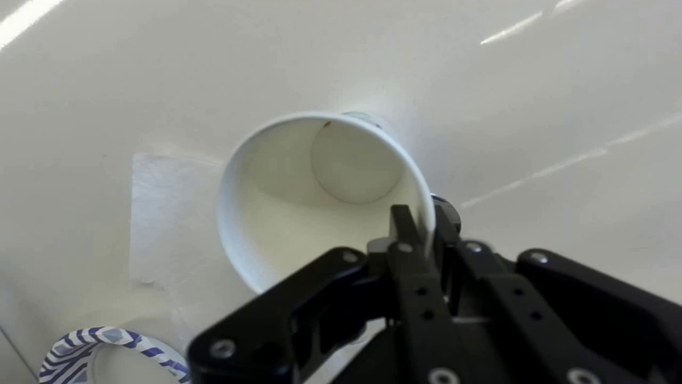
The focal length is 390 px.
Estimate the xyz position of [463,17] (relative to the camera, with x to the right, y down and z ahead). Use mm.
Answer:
(69, -101, 225)

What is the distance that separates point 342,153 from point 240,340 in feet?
0.602

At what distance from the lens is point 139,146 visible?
281 mm

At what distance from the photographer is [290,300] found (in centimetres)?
10.0

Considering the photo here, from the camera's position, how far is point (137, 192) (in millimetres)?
294

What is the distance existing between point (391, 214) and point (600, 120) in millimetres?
158

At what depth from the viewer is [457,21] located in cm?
22.6

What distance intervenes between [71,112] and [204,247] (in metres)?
0.134

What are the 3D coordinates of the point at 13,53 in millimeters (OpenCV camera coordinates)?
(-229, -97, 271)

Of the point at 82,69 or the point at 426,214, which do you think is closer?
the point at 426,214

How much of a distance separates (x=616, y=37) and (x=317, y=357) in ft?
0.767

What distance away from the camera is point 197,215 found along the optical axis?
0.292 metres

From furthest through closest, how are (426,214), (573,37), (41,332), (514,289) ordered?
(41,332)
(573,37)
(426,214)
(514,289)

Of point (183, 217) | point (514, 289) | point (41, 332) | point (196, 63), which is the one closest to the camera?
point (514, 289)

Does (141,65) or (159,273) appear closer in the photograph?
(141,65)

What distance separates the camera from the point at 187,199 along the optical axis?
0.289 m

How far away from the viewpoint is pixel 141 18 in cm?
25.1

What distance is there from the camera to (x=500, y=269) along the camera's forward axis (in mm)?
113

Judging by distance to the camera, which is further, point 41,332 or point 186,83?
point 41,332

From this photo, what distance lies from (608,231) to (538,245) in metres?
0.042

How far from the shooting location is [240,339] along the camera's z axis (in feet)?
0.285

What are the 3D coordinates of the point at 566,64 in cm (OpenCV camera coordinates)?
(12.8, -7.4, 22.5)

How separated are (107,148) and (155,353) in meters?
0.160
